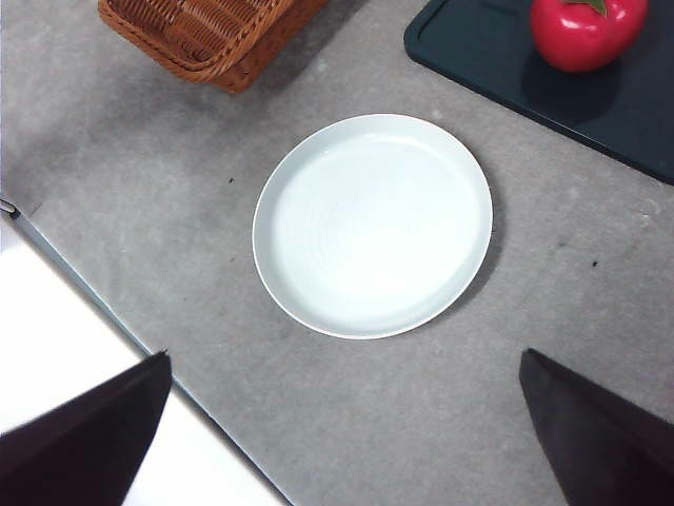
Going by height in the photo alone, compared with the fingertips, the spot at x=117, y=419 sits lower.
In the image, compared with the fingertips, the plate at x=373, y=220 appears higher.
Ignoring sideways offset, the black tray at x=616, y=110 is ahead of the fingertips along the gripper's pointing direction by 26.4 centimetres.
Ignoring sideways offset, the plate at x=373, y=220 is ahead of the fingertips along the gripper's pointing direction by 25.5 centimetres.
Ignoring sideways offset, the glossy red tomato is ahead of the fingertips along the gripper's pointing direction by 25.7 centimetres.
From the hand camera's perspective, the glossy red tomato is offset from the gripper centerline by 9.2 centimetres up.
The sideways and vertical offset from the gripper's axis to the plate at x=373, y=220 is 2.2 centimetres to the right and 4.1 centimetres down.
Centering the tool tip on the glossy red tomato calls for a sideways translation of 16.3 centimetres to the right.
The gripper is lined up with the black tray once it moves 20.1 centimetres to the right and 4.2 centimetres up.
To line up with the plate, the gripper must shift right.
